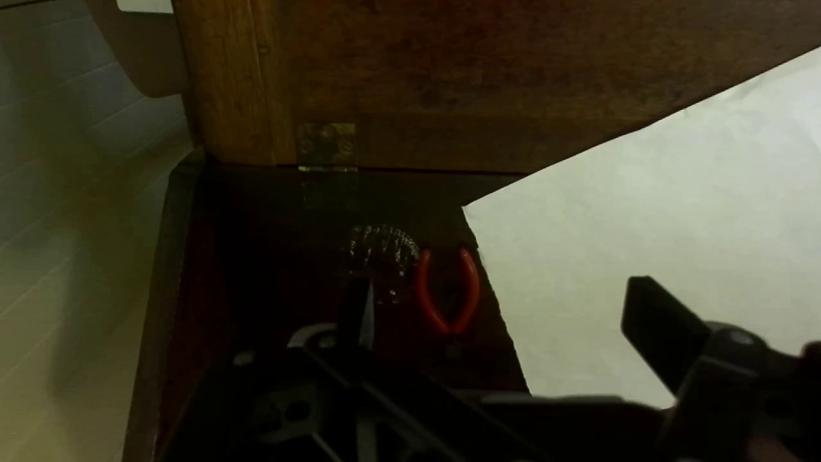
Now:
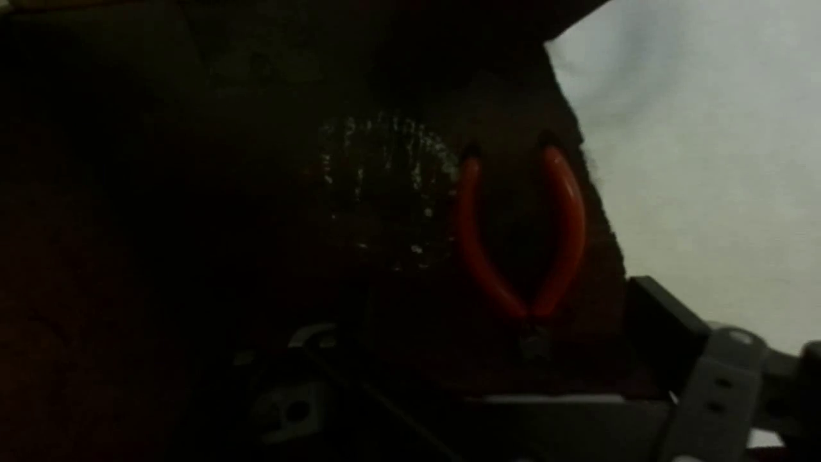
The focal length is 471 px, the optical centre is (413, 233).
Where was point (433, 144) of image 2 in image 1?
[408, 241]
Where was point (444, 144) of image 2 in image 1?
[413, 241]
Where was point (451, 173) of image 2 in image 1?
[415, 255]
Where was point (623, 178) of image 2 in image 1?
[496, 265]
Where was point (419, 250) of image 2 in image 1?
[394, 293]
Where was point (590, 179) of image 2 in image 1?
[481, 265]
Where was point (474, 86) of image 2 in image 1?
[430, 218]
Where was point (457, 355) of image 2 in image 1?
[408, 356]
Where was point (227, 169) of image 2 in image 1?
[298, 242]
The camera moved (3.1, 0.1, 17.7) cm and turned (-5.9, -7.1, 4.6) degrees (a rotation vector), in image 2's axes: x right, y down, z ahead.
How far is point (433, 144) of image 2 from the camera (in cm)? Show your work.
Match in image 1: (408, 241)
Lens distortion: small
Without the rotation = (408, 241) rotated by (5.9, 7.1, -4.6) degrees = (465, 190)
Shift in y = 190 - 144 = 46 px
Pixels from centre = 190 - 233 = -43 px
Depth = (focal length · move down - pixels from centre · move ahead) / shift = (471 · 0.1 - (-43) · 17.7) / 46 = (47.1 - (-761.1)) / 46 = 808.2 / 46 = 17.6 cm
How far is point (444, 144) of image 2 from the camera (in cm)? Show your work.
Match in image 1: (413, 241)
Lens distortion: small
Without the rotation = (413, 241) rotated by (5.9, 7.1, -4.6) degrees = (470, 190)
Shift in y = 190 - 144 = 46 px
Pixels from centre = 190 - 233 = -43 px
Depth = (focal length · move down - pixels from centre · move ahead) / shift = (471 · 0.1 - (-43) · 17.7) / 46 = (47.1 - (-761.1)) / 46 = 808.2 / 46 = 17.6 cm
